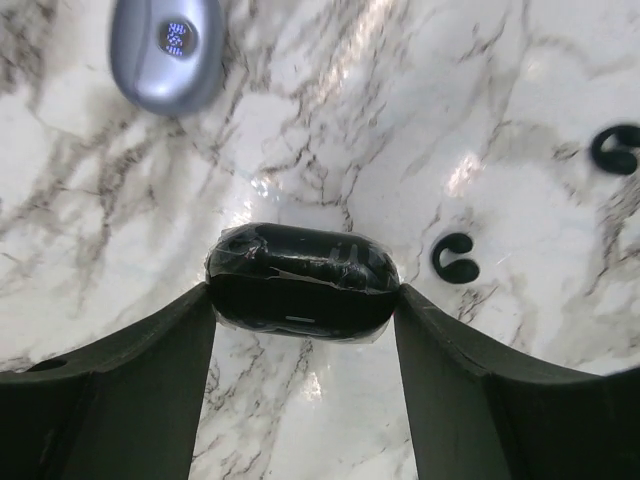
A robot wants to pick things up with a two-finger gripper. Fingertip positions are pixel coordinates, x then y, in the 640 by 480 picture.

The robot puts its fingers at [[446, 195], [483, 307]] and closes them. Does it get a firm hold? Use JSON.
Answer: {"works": true}

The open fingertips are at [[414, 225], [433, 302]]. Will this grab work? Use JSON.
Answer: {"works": false, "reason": "slips"}

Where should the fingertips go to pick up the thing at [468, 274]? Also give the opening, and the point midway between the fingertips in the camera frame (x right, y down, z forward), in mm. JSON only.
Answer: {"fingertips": [[428, 293], [478, 217]], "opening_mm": 48, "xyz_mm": [69, 6, 208]}

